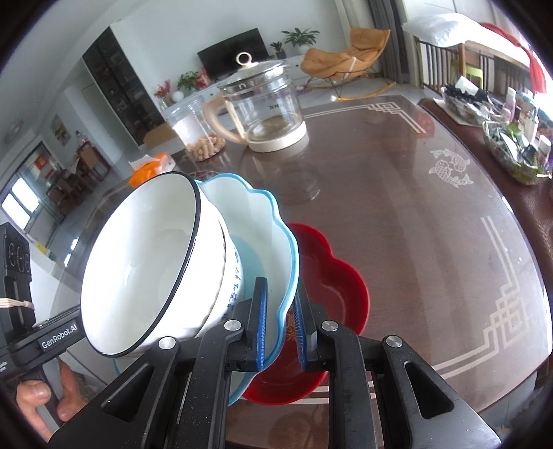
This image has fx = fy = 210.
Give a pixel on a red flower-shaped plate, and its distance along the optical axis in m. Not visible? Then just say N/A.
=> <332, 276>, 0.20m
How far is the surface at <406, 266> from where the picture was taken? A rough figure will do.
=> 0.21m
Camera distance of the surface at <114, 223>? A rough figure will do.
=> 0.13m
